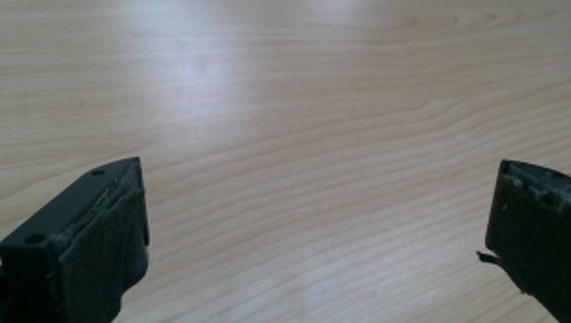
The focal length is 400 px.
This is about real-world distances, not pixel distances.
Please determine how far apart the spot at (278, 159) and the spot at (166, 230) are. 60 mm
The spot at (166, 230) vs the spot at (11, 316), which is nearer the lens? the spot at (11, 316)
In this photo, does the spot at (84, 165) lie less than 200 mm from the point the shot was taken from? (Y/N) Y
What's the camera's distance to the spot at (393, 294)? 144 mm
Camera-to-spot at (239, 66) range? 225 mm
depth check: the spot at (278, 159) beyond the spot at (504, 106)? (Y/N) N
